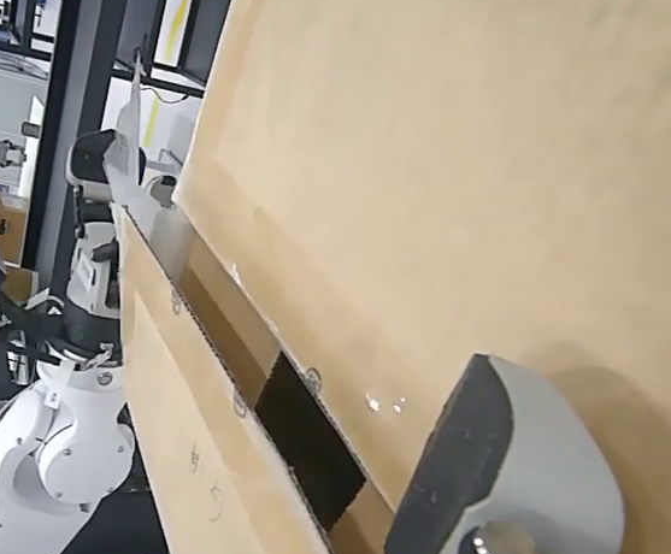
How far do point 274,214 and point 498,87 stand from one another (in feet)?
0.314

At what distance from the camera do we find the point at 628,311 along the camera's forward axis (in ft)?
0.339

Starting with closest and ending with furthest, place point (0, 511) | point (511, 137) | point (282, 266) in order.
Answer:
point (511, 137) → point (282, 266) → point (0, 511)

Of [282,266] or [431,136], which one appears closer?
[431,136]

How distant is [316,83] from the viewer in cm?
19.0

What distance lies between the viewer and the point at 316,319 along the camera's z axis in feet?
0.589

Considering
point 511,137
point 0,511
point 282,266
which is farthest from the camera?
point 0,511

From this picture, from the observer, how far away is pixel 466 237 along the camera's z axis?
0.134m

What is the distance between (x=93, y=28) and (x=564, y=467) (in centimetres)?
61.3

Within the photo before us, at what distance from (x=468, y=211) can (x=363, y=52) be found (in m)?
0.063

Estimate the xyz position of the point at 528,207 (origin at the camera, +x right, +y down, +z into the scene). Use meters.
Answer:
(0.035, -0.012, 0.122)

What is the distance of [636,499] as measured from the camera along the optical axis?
0.322 feet

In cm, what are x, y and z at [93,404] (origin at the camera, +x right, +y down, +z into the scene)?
(-17.9, 9.6, 40.2)

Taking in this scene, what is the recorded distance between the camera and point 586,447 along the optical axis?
3.54 inches

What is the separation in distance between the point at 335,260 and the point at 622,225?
83mm

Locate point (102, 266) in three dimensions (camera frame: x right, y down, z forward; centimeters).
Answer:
(-15.4, -0.6, 36.6)

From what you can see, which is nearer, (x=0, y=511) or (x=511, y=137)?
(x=511, y=137)

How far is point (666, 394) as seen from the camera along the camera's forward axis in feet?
0.318

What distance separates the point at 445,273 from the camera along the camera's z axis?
13.9 cm

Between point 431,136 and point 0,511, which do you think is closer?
point 431,136

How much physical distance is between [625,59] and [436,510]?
79mm

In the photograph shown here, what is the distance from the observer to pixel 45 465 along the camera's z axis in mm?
389

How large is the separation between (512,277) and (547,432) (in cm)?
3.9
